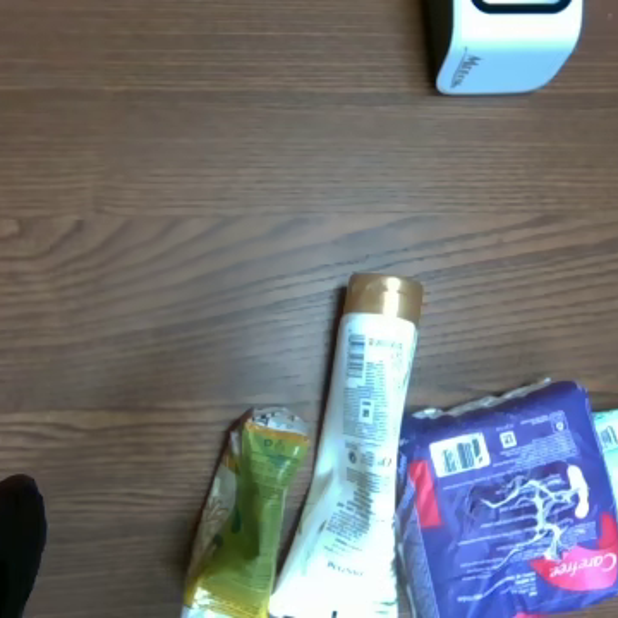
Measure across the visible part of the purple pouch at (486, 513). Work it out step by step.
Real span: about 12.8 cm
Opposite edges: (399, 533), (611, 486)
Apparent span = sqrt((611 - 399)^2 + (533 - 486)^2) = 217 px
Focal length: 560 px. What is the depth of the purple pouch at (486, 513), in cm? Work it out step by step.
Depth = focal length * real span / apparent span = 560 * 12.8 / 217 = 33.0 cm
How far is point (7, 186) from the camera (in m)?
0.360
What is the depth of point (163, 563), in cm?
34.3
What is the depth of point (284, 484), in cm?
31.1
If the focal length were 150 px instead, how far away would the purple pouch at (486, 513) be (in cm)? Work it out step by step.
Depth = focal length * real span / apparent span = 150 * 12.8 / 217 = 8.8 cm
